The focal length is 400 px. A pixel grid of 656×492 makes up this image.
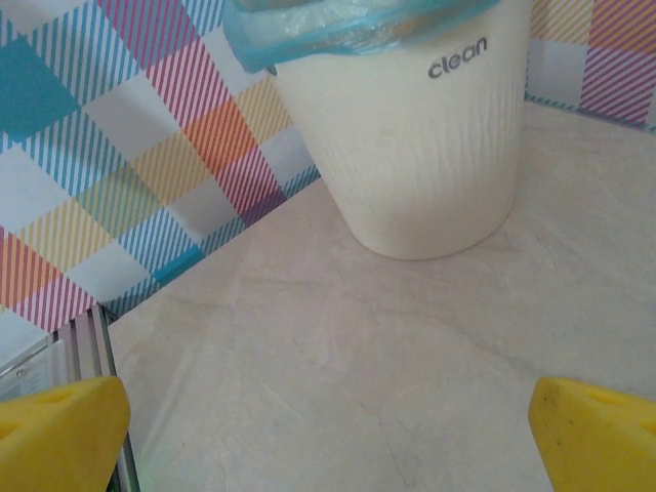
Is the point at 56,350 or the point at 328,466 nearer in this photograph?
the point at 328,466

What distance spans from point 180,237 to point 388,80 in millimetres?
470

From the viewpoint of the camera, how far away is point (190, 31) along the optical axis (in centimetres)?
51.6

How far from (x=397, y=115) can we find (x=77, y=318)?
584 millimetres

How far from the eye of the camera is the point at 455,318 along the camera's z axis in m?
0.41

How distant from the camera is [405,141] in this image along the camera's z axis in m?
0.34

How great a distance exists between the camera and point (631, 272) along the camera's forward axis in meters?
0.38

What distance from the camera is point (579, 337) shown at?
358mm

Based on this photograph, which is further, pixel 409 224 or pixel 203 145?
pixel 203 145

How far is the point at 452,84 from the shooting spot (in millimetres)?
304

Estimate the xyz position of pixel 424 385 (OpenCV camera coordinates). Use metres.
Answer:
(0.096, 0.130, 0.377)

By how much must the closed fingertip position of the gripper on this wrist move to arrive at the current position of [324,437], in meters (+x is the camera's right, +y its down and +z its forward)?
(0.000, 0.143, 0.284)

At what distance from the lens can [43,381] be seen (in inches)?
21.89

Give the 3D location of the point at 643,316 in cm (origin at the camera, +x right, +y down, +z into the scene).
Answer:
(28.3, 6.1, 35.3)

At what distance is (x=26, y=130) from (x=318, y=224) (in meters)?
0.38

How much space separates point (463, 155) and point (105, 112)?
0.44 meters

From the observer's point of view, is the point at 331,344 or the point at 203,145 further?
the point at 203,145

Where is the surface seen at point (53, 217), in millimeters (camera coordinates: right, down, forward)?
(-367, -40, 544)

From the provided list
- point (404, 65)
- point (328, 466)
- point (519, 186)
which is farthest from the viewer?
point (519, 186)

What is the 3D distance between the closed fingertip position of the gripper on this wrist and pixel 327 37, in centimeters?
25.6

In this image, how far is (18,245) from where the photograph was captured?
21.18 inches

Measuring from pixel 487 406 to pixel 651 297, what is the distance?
180mm

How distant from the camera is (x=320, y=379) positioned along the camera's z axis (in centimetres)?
41.8

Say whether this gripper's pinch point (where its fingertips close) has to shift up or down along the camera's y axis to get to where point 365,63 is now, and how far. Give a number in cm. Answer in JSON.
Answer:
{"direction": "up", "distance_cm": 16.6}

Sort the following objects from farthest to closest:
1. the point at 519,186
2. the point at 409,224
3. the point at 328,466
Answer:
the point at 519,186, the point at 409,224, the point at 328,466

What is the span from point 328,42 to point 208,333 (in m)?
0.38

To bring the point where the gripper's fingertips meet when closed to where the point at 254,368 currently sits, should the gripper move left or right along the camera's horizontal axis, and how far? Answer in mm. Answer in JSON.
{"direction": "left", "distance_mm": 79}
